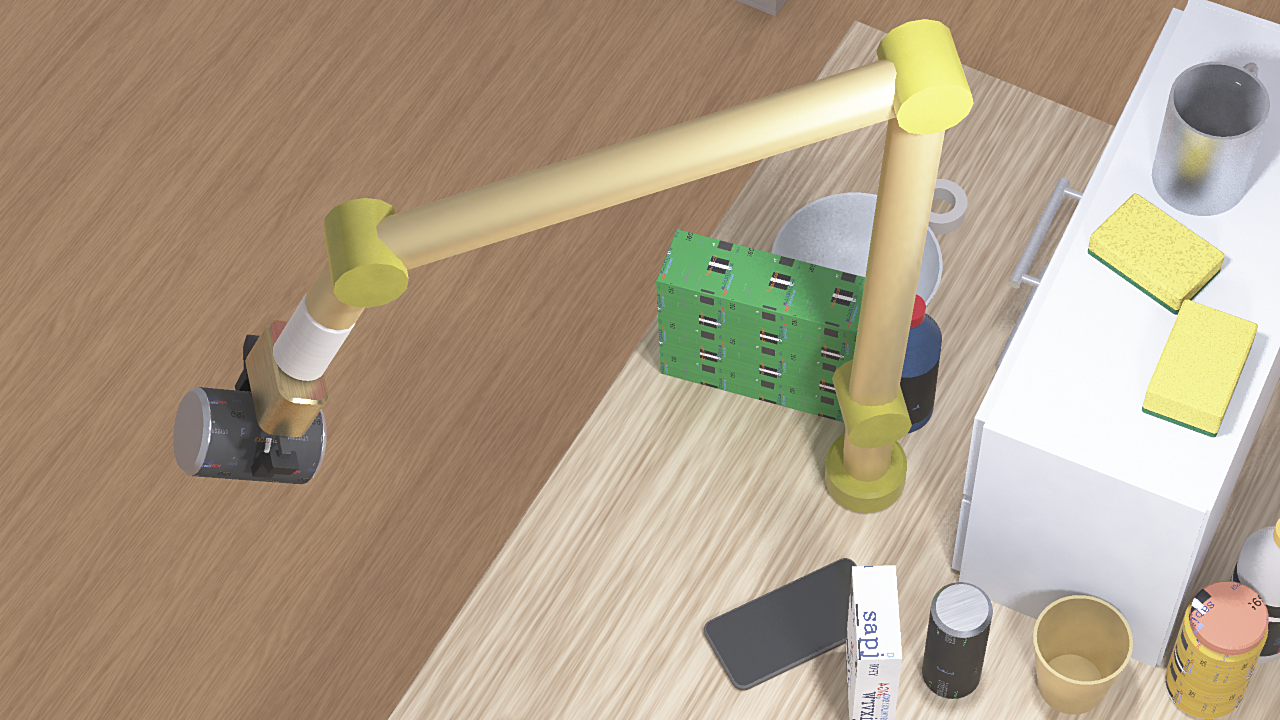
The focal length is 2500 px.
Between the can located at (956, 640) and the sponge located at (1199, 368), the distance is 0.31 m.
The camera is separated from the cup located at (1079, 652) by 2.25 m.
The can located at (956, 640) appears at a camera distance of 2.14 m.
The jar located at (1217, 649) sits 2.11 m from the camera.
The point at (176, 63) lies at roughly 3.75 m from the camera.
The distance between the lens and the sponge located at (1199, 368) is 2.04 m.
